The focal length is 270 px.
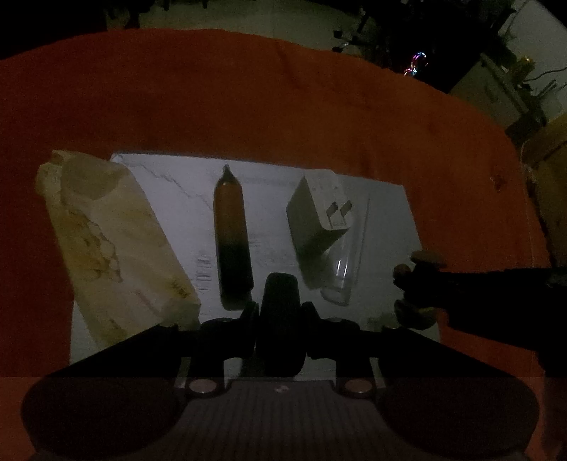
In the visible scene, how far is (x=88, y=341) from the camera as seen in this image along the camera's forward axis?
6.25 inches

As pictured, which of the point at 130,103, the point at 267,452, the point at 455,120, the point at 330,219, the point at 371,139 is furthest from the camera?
the point at 455,120

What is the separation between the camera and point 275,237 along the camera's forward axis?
0.235 metres

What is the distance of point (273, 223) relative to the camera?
239 mm

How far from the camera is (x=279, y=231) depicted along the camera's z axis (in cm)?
23.8

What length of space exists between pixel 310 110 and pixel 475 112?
60.7cm

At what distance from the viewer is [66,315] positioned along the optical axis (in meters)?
0.190

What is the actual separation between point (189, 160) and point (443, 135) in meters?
0.490

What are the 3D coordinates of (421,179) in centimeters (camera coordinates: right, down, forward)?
(22.6, -10.1, 35.8)

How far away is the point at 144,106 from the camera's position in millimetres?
302

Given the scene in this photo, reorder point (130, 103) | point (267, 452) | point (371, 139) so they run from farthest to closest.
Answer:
point (371, 139), point (130, 103), point (267, 452)

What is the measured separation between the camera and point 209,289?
20.5 cm

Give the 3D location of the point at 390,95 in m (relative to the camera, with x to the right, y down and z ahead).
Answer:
(0.233, -0.302, 0.440)

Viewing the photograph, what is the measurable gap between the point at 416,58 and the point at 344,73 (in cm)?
93.0

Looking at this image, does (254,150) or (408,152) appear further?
(408,152)

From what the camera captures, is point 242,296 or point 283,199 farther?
point 283,199

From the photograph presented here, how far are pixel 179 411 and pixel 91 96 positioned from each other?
453mm

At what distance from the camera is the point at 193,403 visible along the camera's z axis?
0.051 m

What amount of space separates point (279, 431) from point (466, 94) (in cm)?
126.1

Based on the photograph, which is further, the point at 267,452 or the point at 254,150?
the point at 254,150

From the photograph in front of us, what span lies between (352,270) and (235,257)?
4.39 inches

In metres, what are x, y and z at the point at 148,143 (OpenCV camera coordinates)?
(-0.156, -0.125, 0.282)

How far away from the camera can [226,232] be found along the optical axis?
0.201m
